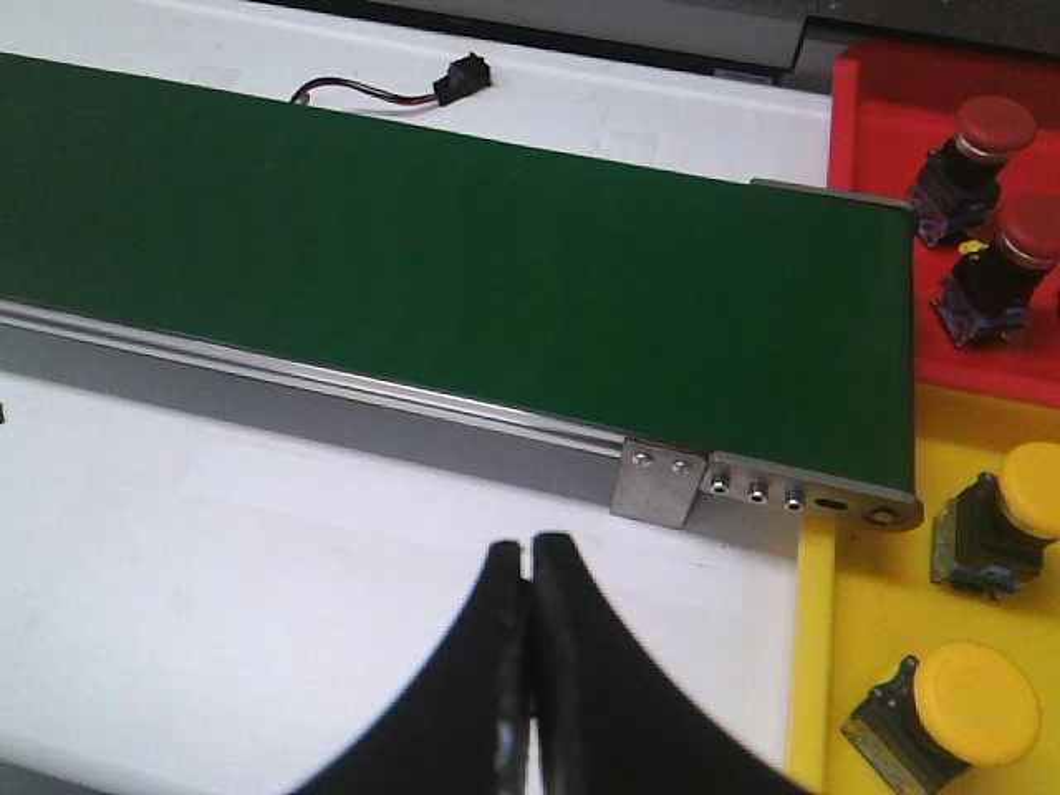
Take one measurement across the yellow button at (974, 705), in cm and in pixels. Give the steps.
Real span ≈ 3.6 cm
Edge pixels: (938, 742), (1014, 666)
Span in the image = √((1014 - 938)² + (742 - 666)²) = 107 px
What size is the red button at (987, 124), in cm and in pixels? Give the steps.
Real span ≈ 3.7 cm
Edge pixels: (958, 124), (1035, 124)
Span in the image = 1035 - 958 = 77 px
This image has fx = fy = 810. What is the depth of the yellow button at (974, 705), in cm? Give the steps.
Distance = focal length × real span / span in the image = 810 × 3.6 / 107 = 27.3 cm
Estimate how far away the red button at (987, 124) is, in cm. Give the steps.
Distance = focal length × real span / span in the image = 810 × 3.7 / 77 = 38.9 cm
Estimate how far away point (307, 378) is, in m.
0.340
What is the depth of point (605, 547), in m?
0.368
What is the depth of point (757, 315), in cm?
35.0
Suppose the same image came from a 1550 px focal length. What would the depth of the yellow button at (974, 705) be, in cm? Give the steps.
Distance = focal length × real span / span in the image = 1550 × 3.6 / 107 = 52.1 cm
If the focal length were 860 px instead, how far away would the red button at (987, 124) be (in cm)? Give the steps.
Distance = focal length × real span / span in the image = 860 × 3.7 / 77 = 41.3 cm
